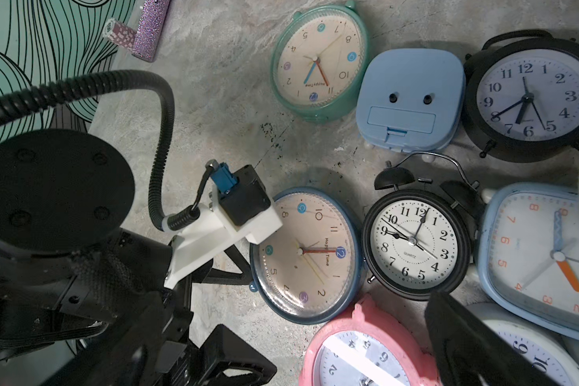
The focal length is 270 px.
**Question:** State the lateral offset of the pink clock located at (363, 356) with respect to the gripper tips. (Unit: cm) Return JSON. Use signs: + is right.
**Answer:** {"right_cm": 6.1}

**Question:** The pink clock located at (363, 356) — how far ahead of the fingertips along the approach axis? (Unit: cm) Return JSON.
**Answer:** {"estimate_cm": 6.8}

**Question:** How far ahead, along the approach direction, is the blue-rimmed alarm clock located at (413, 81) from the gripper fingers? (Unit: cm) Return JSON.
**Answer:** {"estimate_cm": 18.9}

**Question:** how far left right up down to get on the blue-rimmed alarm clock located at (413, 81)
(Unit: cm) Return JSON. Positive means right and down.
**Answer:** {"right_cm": 11.3, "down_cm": -3.4}

